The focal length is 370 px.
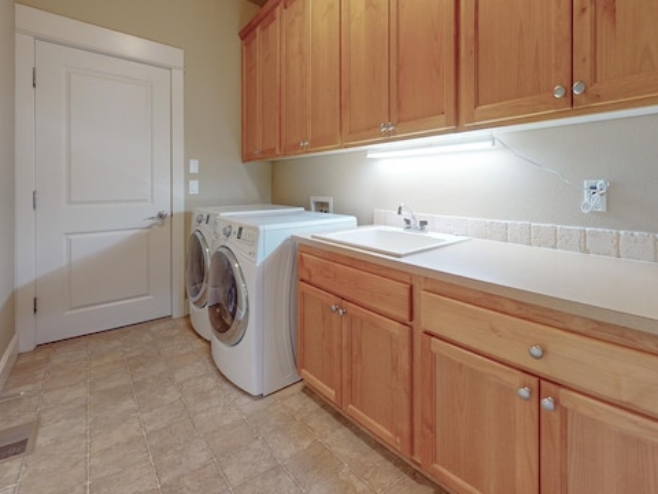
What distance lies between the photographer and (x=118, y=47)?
9.48 ft

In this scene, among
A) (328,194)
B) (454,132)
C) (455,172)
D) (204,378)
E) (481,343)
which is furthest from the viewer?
(328,194)

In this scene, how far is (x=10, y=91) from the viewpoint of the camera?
2.49 metres

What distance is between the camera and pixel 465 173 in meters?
1.74

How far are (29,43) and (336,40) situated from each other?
2.05 metres

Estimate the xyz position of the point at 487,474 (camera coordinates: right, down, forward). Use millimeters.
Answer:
(478, 682, 1061)

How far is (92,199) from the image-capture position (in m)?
2.91

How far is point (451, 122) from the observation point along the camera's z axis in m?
1.42

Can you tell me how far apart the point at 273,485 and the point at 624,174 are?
1.72 m

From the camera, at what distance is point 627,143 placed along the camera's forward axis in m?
1.19

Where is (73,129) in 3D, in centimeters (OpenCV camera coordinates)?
(-176, -82, 281)

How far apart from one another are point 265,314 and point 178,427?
630mm

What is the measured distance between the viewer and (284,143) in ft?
8.61

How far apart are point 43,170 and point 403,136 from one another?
249cm

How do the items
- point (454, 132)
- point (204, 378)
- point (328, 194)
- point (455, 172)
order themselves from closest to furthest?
1. point (454, 132)
2. point (455, 172)
3. point (204, 378)
4. point (328, 194)

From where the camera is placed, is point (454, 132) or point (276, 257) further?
point (276, 257)

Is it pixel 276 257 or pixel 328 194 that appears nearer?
pixel 276 257

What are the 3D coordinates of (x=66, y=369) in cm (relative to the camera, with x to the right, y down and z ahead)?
(-156, 74, 242)

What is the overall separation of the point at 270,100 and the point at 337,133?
101 cm

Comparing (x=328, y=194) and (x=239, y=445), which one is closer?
(x=239, y=445)

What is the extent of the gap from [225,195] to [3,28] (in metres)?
1.63

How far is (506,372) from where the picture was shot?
99 cm

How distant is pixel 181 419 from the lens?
1872 millimetres
